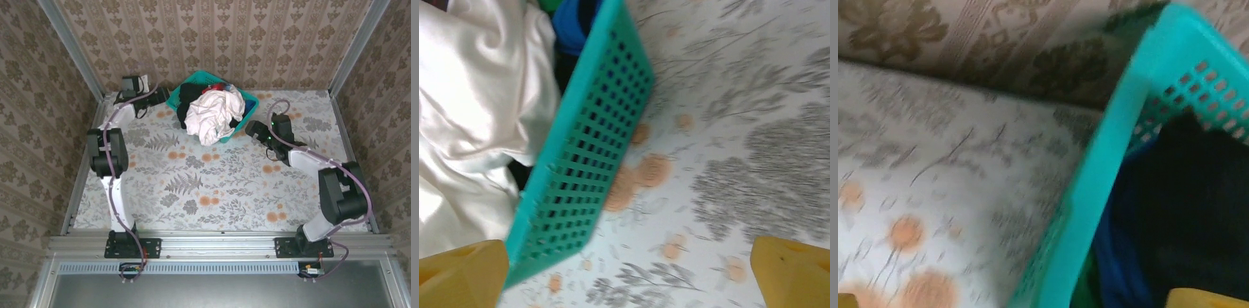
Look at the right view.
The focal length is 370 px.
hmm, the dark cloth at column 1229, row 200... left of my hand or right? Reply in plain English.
To line up with the dark cloth at column 1229, row 200, the gripper must shift right.
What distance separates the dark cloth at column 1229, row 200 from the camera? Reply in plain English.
The distance from the camera to the dark cloth at column 1229, row 200 is 139 mm.
